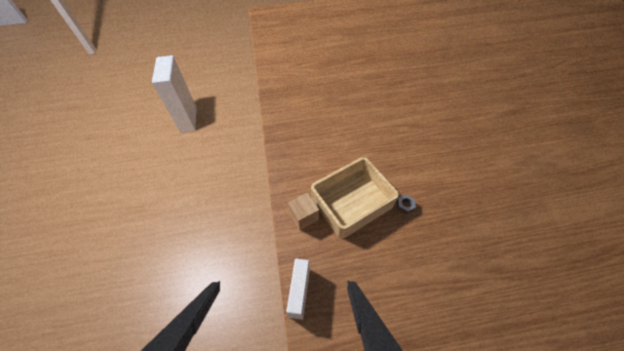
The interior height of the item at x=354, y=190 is 2.4 centimetres.
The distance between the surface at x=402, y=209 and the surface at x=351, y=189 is 6.5 centimetres.
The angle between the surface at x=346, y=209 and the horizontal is 0°.
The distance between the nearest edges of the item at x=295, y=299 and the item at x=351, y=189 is 4.9 centimetres.
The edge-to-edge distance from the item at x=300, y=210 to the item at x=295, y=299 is 4.3 centimetres.
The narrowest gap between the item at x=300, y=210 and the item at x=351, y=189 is 0.7 centimetres.
